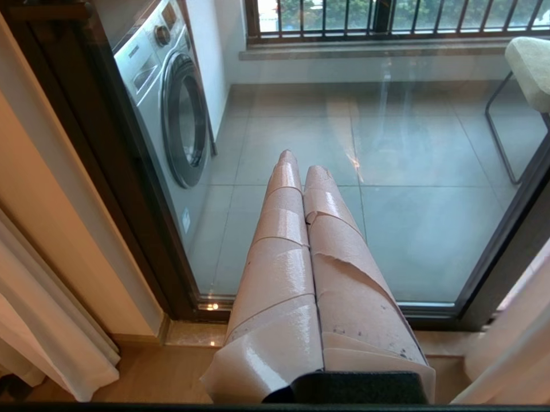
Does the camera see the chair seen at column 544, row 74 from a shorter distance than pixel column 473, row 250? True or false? True.
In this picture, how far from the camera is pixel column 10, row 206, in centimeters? It's 70.0 cm away.
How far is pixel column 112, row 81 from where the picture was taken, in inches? Pixel column 112, row 81 sits about 25.0 in away.
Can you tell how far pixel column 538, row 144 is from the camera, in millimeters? I'd say 710 mm.
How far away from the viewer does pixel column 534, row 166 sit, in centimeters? Close to 73.8 cm.
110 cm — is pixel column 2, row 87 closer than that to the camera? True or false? True.
